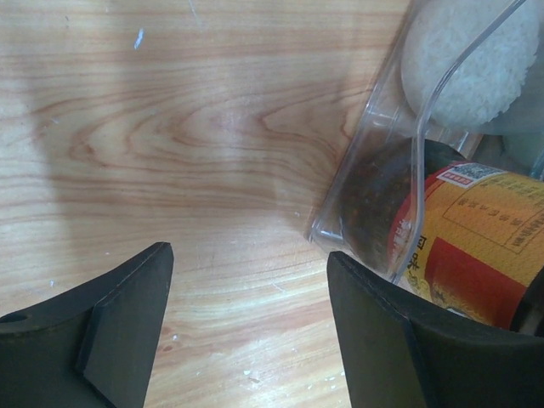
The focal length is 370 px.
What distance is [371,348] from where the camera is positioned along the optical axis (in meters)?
0.093

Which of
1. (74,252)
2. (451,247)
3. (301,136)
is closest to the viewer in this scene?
(451,247)

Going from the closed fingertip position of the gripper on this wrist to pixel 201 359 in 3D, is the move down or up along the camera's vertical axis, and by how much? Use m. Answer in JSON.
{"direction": "down", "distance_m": 0.061}

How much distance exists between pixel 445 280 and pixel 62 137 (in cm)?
14.4

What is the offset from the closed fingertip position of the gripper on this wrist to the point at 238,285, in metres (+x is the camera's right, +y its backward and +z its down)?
(-0.007, -0.034, 0.020)

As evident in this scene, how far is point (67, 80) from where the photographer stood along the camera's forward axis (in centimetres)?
12.6

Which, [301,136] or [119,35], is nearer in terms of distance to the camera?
[119,35]

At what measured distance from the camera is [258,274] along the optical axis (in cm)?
18.5

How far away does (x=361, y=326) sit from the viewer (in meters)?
0.101

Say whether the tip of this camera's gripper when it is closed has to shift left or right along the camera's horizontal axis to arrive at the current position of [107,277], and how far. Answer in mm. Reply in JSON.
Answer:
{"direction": "left", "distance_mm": 37}

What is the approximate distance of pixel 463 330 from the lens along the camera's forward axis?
0.233 feet

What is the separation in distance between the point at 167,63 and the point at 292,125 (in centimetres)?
5.9

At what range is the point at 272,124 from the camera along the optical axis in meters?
0.161

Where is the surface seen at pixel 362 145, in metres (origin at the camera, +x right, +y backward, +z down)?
(0.044, -0.183, -0.028)

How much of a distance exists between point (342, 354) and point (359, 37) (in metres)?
0.130

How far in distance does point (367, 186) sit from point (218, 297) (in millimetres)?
89

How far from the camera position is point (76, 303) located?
0.081 metres

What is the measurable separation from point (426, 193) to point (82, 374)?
12.8 centimetres

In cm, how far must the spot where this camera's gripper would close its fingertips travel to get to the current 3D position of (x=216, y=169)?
3.9

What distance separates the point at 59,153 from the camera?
13.2 centimetres

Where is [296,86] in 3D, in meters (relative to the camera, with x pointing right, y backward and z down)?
(0.010, -0.160, -0.051)

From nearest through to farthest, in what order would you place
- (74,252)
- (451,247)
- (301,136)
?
1. (451,247)
2. (74,252)
3. (301,136)

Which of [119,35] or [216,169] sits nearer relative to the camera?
[119,35]

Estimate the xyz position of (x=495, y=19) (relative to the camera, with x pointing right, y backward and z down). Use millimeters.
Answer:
(92, -157, -77)

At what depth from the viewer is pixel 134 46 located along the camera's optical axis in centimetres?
13.1

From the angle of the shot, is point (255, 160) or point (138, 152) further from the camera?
point (255, 160)

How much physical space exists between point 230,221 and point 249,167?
1.05 inches
